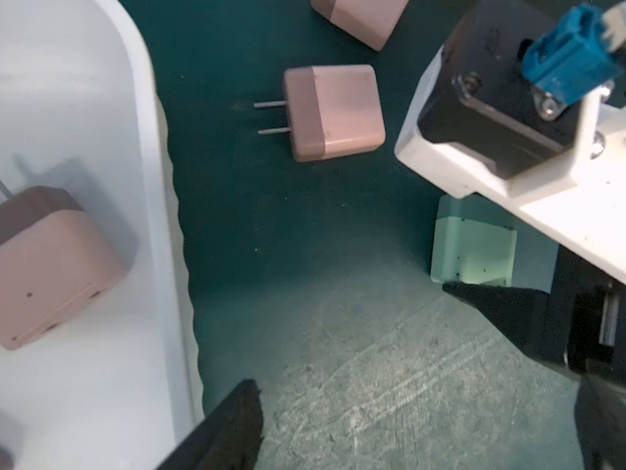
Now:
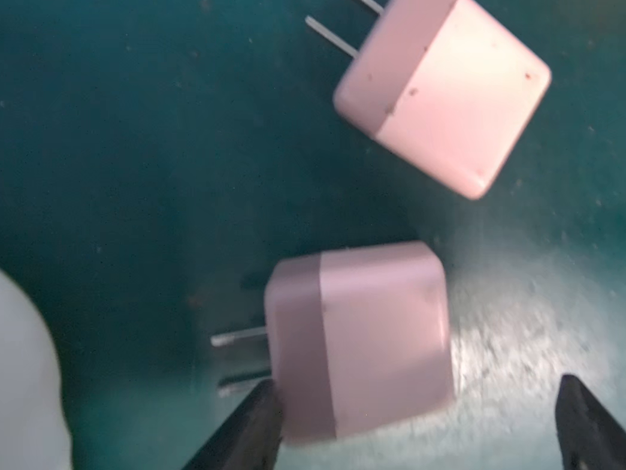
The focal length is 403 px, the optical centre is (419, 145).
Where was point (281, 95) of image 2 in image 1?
[281, 0]
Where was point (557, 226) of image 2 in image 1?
hidden
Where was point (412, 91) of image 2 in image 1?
out of view
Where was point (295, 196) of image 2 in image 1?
[291, 52]
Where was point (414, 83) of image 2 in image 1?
out of view
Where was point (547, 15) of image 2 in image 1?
out of view
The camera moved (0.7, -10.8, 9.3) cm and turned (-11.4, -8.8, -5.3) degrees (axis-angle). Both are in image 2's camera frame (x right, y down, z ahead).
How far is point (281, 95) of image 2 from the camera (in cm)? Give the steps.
In image 1: (281, 0)
Lens distortion: small, but non-square pixels can throw off triangulation
Estimated depth ≈ 11.5 cm
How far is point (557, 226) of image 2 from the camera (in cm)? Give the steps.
In image 1: hidden, so can't triangulate
Estimated depth ≈ 13.2 cm
